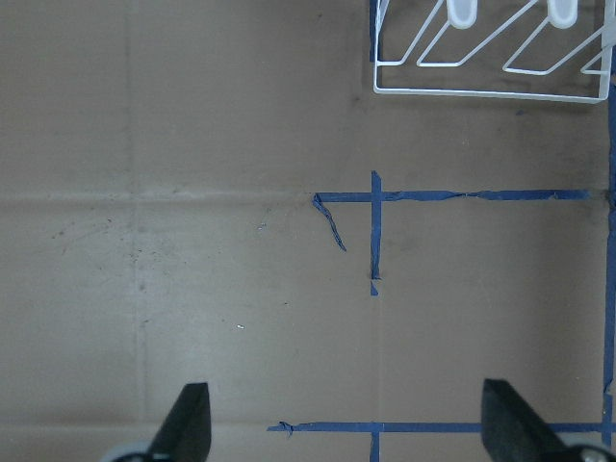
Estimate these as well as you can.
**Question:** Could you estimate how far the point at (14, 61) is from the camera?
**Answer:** Approx. 0.461 meters.

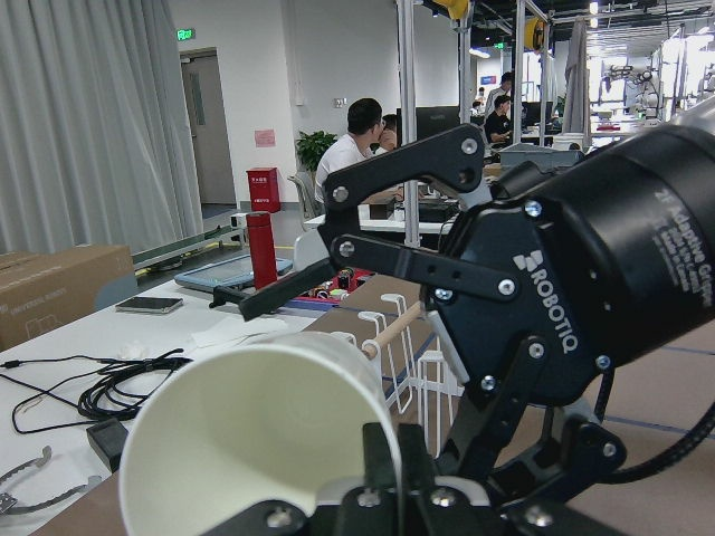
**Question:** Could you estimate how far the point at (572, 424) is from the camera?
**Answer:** Approx. 0.198 meters.

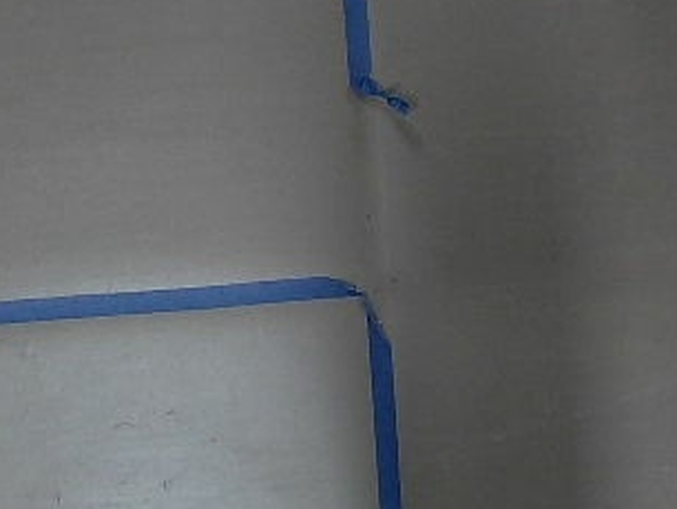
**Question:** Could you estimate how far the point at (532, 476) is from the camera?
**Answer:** Approx. 0.457 meters.

